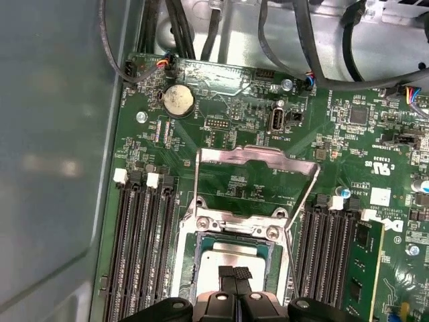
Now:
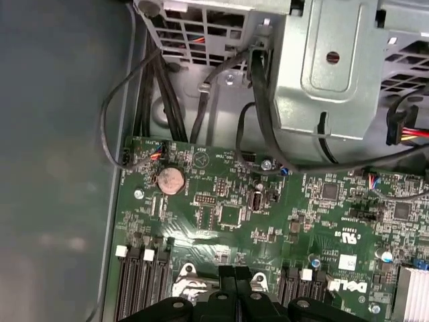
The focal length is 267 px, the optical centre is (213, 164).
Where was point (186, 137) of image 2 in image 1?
[194, 58]
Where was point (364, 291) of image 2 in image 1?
[400, 230]
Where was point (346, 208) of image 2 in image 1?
[378, 134]
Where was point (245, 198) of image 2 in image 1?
[263, 122]
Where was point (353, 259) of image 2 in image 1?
[387, 193]
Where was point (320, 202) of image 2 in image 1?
[347, 127]
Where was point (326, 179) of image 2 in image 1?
[354, 101]
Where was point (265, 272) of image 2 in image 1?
[287, 207]
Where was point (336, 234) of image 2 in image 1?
[366, 164]
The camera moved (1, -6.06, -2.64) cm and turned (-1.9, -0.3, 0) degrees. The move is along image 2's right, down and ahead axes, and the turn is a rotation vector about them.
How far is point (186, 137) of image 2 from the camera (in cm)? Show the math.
Match in image 1: (194, 58)
Lens distortion: small
With the camera's turn undone = (194, 58) rotated by (1.9, 0.3, 0) degrees = (195, 48)
Shift in y = 48 - 137 = -89 px
Pixels from centre = 48 - 164 = -116 px
Depth = (focal length * move down - pixels from centre * move ahead) / shift = (267 * (-6.06) - (-116) * (-2.64)) / (-89) = (-1618.02 - 306.24) / (-89) = -1924.26 / (-89) = 21.6 cm
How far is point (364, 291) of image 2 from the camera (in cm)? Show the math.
Match in image 1: (400, 230)
Lens distortion: small
With the camera's turn undone = (400, 230) rotated by (1.9, 0.3, 0) degrees = (401, 221)
Shift in y = 221 - 291 = -70 px
Pixels from centre = 221 - 164 = 57 px
Depth = (focal length * move down - pixels from centre * move ahead) / shift = (267 * (-6.06) - 57 * (-2.64)) / (-70) = (-1618.02 - (-150.48)) / (-70) = -1467.54 / (-70) = 21.0 cm
